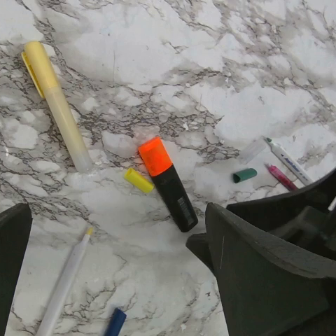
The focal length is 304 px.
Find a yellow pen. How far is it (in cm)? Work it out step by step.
Pixel: (56, 105)
Opposite edges: (28, 42), (85, 172)
Size in the image = sqrt((85 - 28)**2 + (172 - 42)**2) = 142 px
Real size ~ 11.7 cm
Distance = focal length * real size / size in the image = 304 * 11.7 / 142 = 25.0 cm
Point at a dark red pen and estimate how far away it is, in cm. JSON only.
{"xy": [281, 177], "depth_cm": 39.8}
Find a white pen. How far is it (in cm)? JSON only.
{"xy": [288, 159], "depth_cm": 40.2}
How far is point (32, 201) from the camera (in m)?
0.265
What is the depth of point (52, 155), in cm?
27.3
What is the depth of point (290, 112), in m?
0.418
